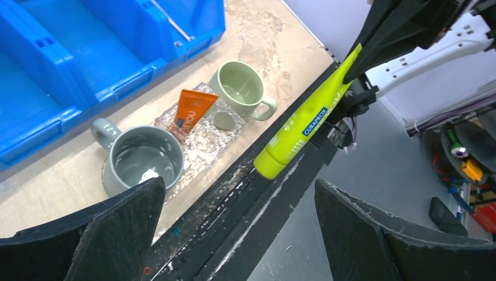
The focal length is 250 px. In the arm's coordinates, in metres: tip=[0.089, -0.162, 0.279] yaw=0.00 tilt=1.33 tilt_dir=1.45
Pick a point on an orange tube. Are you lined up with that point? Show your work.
Orange tube: pixel (197, 102)
Going straight down, the gripper lands at: (162, 233)
Error right in the picture ~ -0.002 m
Error up in the picture ~ 0.142 m
Picture right, in the arm's axes = (cos(yaw), sin(yaw)) = (cos(0.00), sin(0.00)) = (1.000, 0.000)
Picture up, in the arm's axes = (-sin(yaw), cos(yaw)) = (0.000, 1.000)
Move = error right * picture right + error up * picture up = -0.002 * (1.000, 0.000) + 0.142 * (0.000, 1.000) = (-0.002, 0.142) m
Goal = tip + move = (0.089, -0.162) + (-0.002, 0.142) = (0.087, -0.020) m
Length of the move = sqrt((-0.002)**2 + 0.142**2) = 0.142 m
Lined up (within 0.02 m)? 0.142 >= 0.02, so no
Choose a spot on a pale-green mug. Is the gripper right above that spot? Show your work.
Pale-green mug: pixel (236, 83)
Going straight down, the gripper lands at: (162, 233)
Error right in the picture ~ 0.087 m
Error up in the picture ~ 0.274 m
Picture right, in the arm's axes = (cos(yaw), sin(yaw)) = (cos(0.00), sin(0.00)) = (1.000, 0.000)
Picture up, in the arm's axes = (-sin(yaw), cos(yaw)) = (0.000, 1.000)
Move = error right * picture right + error up * picture up = 0.087 * (1.000, 0.000) + 0.274 * (0.000, 1.000) = (0.087, 0.274) m
Goal = tip + move = (0.089, -0.162) + (0.087, 0.274) = (0.176, 0.112) m
Length of the move = sqrt(0.087**2 + 0.274**2) = 0.287 m
Lined up (within 0.02 m)? 0.287 >= 0.02, so no
